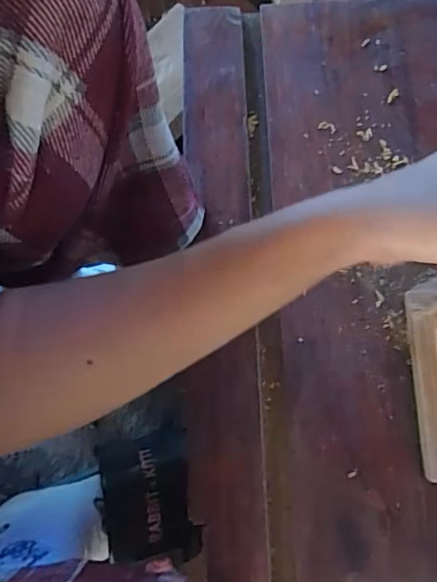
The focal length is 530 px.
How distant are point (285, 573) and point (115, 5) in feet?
1.216

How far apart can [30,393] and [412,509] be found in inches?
10.64

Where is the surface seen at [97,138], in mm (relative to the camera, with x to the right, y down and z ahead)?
(-57, -75, 261)

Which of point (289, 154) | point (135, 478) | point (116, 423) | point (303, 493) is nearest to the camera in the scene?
point (303, 493)

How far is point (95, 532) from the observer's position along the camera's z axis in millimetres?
484

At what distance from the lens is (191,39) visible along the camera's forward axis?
46.9 centimetres

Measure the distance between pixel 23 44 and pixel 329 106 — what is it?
305 millimetres

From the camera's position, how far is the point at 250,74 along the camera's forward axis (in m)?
0.467

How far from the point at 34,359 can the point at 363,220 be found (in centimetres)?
16.9

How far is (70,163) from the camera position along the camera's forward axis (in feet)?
0.839

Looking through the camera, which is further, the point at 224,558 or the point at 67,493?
the point at 67,493

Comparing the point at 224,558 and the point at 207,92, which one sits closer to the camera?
the point at 224,558

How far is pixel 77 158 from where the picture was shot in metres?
0.256

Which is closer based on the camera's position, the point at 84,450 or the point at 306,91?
the point at 306,91

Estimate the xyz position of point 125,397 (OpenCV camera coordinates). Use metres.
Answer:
(-0.044, 0.051, 0.293)

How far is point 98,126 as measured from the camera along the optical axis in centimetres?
25.3

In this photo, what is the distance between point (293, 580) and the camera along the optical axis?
394 millimetres

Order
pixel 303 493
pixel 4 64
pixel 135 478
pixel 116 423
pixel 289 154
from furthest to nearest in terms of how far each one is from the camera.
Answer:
pixel 116 423 → pixel 135 478 → pixel 289 154 → pixel 303 493 → pixel 4 64

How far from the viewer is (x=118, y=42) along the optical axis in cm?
22.4

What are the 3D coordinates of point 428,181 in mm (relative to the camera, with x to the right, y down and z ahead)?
(96, -50, 226)

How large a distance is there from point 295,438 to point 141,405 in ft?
0.837

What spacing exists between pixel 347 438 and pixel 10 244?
0.861 ft

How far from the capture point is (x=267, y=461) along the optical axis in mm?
412
